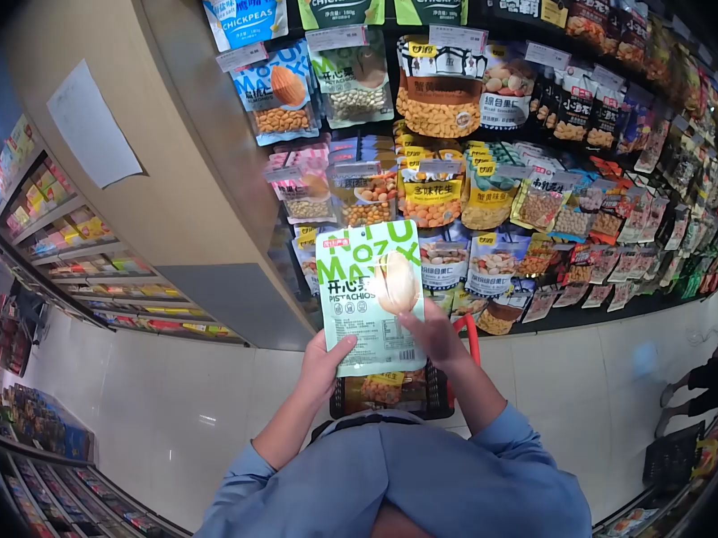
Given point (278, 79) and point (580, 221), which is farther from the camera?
point (580, 221)

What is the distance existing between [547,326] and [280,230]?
1.486m

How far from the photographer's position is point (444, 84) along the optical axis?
45.7 cm

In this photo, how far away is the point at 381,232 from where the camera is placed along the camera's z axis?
43.0cm

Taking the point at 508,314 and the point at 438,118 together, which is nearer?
the point at 438,118

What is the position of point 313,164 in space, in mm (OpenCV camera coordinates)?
(-117, -269, 664)

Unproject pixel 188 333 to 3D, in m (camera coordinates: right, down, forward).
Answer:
(-1.058, 0.404, 1.434)

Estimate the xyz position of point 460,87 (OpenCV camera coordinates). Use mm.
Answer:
(214, -381, 455)

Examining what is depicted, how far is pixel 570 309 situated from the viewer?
3.999 feet

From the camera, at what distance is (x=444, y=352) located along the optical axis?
1.258 feet

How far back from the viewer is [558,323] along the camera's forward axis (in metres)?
1.264

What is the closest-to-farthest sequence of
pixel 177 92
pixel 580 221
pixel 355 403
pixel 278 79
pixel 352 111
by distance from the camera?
pixel 177 92 < pixel 278 79 < pixel 352 111 < pixel 580 221 < pixel 355 403

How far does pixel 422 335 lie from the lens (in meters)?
0.394

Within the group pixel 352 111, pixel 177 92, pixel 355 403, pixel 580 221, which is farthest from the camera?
pixel 355 403

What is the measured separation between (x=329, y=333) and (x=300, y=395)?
4.49 inches

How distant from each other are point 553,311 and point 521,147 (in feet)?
3.441

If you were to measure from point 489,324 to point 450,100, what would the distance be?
1.120 meters

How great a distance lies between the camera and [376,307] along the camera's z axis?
427 mm

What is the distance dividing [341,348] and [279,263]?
61.9 cm

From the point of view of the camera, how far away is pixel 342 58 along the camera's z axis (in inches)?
18.72

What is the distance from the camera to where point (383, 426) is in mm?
409

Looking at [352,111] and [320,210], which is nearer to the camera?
[352,111]

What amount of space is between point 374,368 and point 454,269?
694mm
